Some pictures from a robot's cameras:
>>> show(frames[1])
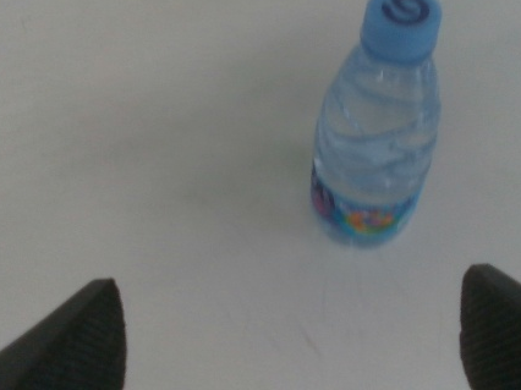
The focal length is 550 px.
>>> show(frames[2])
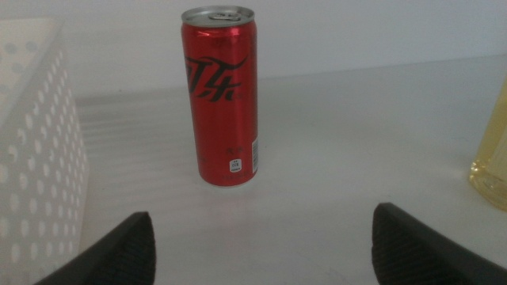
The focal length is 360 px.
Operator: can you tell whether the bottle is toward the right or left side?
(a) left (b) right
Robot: b
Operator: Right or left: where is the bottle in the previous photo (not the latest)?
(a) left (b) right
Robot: b
